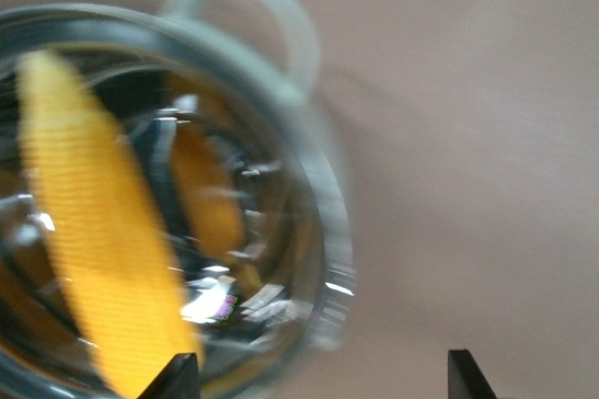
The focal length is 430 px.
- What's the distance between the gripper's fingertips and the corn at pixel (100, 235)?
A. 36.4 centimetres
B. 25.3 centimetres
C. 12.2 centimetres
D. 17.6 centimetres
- C
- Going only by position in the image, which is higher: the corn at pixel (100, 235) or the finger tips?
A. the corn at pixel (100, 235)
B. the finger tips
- A
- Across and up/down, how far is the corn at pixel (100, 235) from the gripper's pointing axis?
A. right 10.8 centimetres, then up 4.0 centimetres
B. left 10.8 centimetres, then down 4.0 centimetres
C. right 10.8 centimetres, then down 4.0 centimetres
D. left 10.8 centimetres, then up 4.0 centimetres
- D
